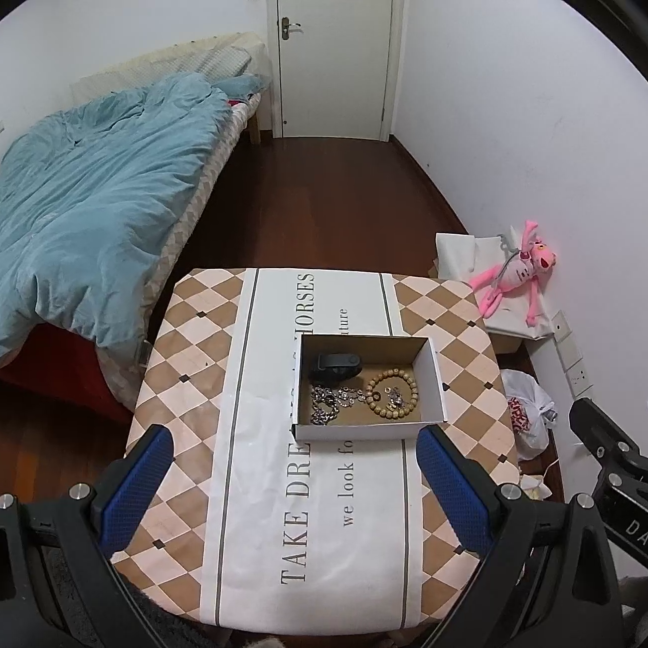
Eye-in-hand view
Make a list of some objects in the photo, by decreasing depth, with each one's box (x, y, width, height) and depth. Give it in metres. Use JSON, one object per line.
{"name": "pink plush toy", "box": [468, 221, 88, 106], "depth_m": 0.691}
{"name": "white plastic bag", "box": [500, 369, 57, 91], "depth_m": 0.625}
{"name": "white cardboard box", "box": [292, 334, 156, 107], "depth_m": 0.411}
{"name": "silver chain", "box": [311, 386, 55, 39], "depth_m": 0.401}
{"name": "beaded bracelet", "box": [365, 368, 53, 52], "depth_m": 0.394}
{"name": "black plastic object", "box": [309, 353, 53, 34], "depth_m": 0.383}

